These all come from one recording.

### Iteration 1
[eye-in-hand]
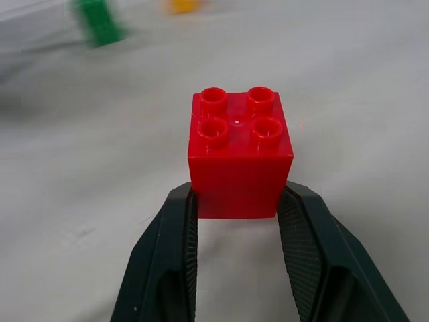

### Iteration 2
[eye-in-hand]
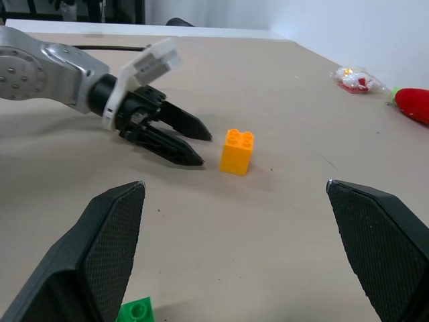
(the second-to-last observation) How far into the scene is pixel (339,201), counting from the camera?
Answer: Approximately 4.4 inches.
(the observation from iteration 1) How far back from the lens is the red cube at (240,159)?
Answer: Estimated at 3.0 inches.
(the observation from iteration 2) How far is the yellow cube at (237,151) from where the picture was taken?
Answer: That's 11.0 inches.
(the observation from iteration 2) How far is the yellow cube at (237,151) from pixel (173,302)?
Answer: roughly 6.1 inches
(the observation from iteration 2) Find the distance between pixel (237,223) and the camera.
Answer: The camera is 9.3 inches from pixel (237,223).
